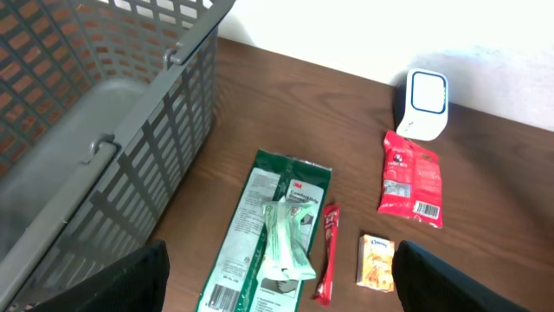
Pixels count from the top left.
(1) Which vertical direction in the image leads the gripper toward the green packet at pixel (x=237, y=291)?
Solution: Down
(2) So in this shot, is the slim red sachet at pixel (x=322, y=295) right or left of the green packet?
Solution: Right
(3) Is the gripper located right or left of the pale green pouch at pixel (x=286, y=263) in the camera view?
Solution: Left
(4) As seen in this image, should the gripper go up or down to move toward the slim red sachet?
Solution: Down
